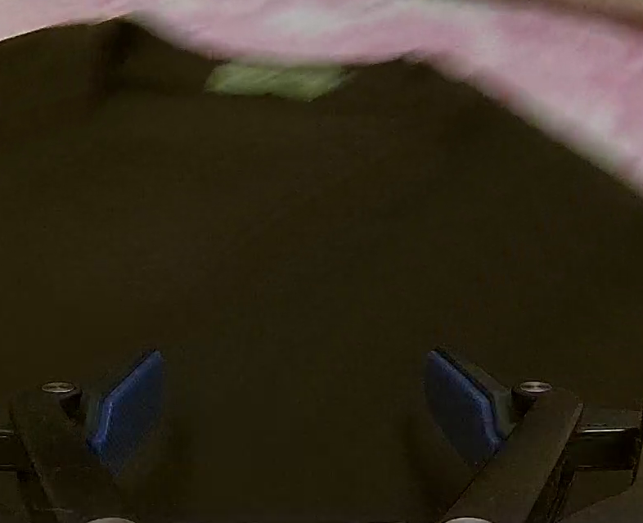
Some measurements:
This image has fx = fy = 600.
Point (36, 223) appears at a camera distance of 22.0 cm.
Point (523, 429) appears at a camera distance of 8.2 cm.
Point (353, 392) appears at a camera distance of 18.6 cm.
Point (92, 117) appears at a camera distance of 24.8 cm.
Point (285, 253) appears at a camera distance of 21.1 cm.
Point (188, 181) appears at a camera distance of 22.7 cm.
